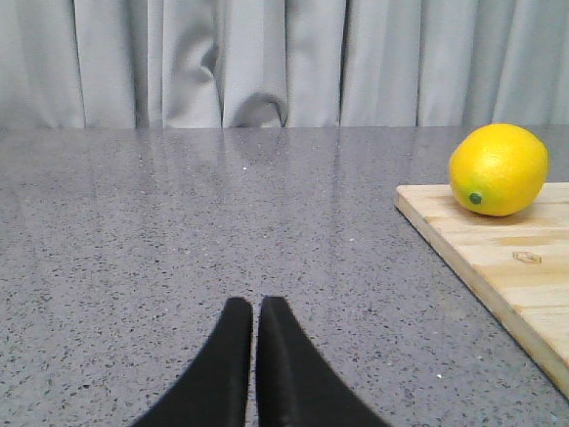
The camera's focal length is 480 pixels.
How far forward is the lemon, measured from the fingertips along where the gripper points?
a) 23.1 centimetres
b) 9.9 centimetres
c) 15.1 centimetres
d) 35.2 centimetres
a
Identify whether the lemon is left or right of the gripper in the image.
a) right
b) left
a
